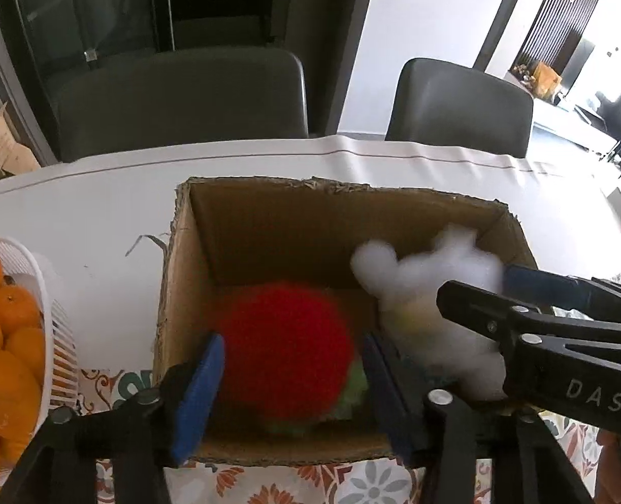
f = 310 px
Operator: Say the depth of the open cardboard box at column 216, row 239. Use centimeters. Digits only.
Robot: 21.6
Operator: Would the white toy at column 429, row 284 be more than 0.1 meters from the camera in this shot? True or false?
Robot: true
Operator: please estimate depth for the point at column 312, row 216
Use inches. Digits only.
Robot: 8.0
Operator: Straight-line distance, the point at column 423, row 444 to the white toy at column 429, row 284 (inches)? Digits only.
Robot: 4.8
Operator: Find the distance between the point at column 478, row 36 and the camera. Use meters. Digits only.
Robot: 1.005
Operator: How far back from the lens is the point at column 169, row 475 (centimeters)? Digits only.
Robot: 20.1
